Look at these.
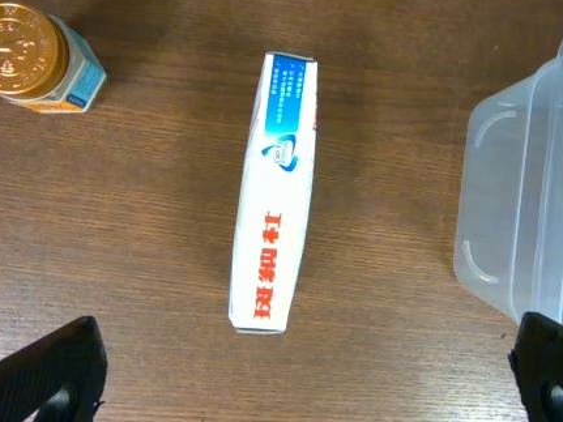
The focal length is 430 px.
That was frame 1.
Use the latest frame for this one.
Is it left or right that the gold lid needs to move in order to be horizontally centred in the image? Right
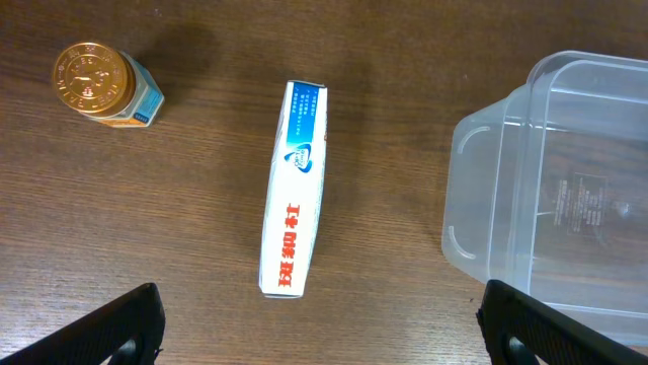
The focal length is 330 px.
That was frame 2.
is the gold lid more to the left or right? Left
